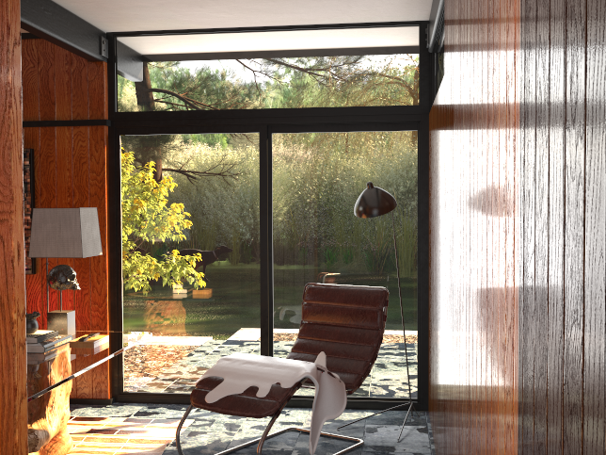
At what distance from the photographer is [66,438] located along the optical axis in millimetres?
4557

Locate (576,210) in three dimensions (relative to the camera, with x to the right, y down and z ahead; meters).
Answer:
(0.35, -0.02, 1.07)

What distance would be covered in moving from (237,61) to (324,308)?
180cm

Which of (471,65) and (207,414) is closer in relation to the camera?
(471,65)

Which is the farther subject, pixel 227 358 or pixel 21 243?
pixel 227 358

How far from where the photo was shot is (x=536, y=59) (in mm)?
1365

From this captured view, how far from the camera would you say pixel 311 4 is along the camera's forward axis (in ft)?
16.5

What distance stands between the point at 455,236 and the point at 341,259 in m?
2.57

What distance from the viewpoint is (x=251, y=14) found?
528 cm

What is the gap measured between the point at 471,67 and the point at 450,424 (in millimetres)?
1588

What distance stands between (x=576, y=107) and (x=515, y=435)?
0.76 meters

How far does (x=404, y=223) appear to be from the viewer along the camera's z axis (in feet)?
18.4

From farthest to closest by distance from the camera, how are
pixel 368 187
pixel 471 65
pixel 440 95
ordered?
pixel 368 187
pixel 440 95
pixel 471 65

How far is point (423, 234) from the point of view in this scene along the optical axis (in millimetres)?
5545

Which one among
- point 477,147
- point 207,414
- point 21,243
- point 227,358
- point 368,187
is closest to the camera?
point 21,243

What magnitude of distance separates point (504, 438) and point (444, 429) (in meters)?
2.13

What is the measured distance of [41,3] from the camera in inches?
185

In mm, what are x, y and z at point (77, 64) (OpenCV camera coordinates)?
(-1550, -1120, 5708)

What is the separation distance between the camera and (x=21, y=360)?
198 centimetres

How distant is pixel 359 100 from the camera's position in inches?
220

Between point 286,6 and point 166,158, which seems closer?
point 286,6

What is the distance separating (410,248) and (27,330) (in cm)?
255

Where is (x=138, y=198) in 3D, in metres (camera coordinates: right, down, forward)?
(-1.14, -0.20, 5.77)
